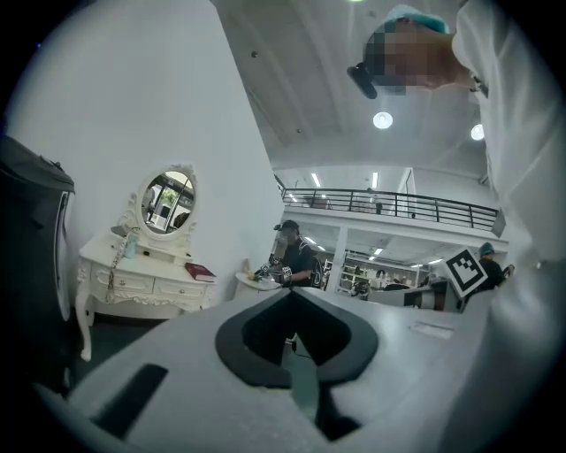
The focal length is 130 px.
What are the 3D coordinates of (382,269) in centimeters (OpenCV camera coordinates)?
(313.3, 150.0, 372.1)

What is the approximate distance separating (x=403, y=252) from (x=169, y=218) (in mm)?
6485

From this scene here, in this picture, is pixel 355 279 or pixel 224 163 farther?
pixel 355 279

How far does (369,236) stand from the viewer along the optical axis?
4.265 m

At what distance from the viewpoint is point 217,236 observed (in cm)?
142.7

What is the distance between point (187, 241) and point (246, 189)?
38.56 inches

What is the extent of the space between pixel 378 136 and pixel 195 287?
5931 mm

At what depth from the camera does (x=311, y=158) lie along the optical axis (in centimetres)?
543.5

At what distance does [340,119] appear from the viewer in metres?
3.846

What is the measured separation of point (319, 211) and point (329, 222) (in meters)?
0.497

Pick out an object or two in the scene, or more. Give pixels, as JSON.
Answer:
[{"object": "dressing table", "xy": [142, 284]}]

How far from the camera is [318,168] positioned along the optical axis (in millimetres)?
5618

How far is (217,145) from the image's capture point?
1.253m

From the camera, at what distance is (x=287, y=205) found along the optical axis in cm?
520.9

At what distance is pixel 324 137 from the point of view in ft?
15.782

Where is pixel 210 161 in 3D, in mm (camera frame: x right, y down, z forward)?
(-809, -665, 1234)

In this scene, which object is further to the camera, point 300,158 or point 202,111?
point 300,158

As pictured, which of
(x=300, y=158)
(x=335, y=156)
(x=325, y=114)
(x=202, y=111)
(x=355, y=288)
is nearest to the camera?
(x=202, y=111)
